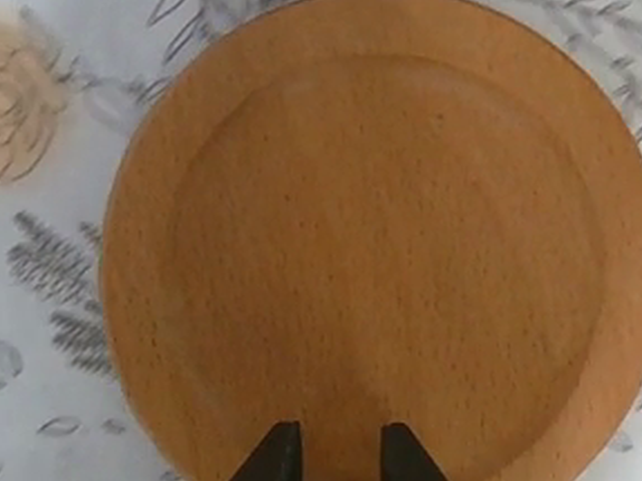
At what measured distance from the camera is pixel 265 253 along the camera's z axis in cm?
15.1

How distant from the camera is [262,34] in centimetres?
15.1

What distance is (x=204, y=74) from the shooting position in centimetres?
15.1

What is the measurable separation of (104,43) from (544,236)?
77mm

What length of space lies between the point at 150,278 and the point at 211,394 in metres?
0.021

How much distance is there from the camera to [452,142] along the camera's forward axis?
5.92 inches

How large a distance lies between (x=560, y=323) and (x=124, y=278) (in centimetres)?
6.9

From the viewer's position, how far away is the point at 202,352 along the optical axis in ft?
0.496

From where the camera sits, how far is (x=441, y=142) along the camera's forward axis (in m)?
0.150

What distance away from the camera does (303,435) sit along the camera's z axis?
152 millimetres

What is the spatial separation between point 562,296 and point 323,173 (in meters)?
0.042

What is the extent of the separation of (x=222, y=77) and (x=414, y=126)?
0.100 feet

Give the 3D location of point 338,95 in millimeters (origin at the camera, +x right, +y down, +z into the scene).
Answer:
(3, -22, 151)

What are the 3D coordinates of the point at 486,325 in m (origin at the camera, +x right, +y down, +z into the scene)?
(0.026, 0.014, 0.150)

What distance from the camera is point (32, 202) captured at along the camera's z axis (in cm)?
15.9

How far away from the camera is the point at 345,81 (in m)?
0.151

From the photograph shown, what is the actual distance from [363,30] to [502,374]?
58 mm

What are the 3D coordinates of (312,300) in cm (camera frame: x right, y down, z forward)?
(-0.1, 1.0, 15.1)
